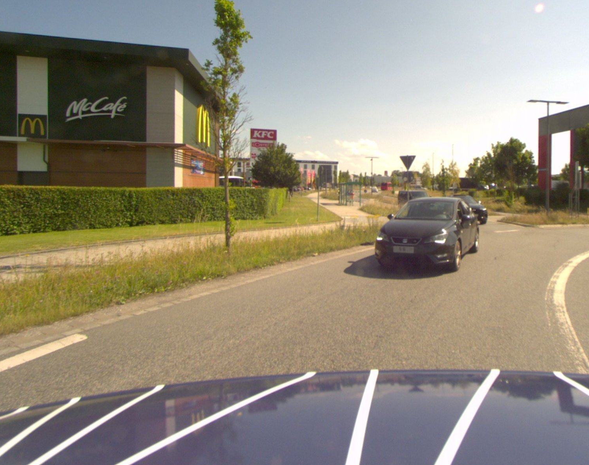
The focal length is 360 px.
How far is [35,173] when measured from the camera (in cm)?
2328

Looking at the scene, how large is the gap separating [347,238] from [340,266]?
3.46 metres

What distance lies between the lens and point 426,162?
71.5 meters

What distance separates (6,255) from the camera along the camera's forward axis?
10.6 m

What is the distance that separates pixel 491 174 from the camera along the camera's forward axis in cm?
4380

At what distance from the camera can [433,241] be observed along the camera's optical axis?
667 cm

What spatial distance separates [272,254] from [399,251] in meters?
3.43

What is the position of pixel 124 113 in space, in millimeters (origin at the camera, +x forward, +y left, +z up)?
(22635, 9339, 6981)

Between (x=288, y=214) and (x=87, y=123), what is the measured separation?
12.3 m

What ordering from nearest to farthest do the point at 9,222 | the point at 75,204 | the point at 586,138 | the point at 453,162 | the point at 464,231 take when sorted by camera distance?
the point at 464,231, the point at 9,222, the point at 75,204, the point at 586,138, the point at 453,162

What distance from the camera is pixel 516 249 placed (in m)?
9.49

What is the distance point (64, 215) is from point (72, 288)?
9.08 metres

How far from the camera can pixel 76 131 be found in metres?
22.8

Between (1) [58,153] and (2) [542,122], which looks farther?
(2) [542,122]

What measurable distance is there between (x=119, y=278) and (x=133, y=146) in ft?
53.0

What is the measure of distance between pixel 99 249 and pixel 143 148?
12607 millimetres

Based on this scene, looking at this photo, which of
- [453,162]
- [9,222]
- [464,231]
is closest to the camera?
[464,231]

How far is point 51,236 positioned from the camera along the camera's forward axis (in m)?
14.4

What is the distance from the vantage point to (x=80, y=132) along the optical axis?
22830mm

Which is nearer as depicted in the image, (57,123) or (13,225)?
(13,225)

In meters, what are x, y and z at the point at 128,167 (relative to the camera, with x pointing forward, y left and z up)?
(23.05, 9.07, 3.91)

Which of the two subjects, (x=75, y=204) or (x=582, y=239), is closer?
(x=582, y=239)

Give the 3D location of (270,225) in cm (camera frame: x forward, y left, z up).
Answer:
(1808, 91, 39)
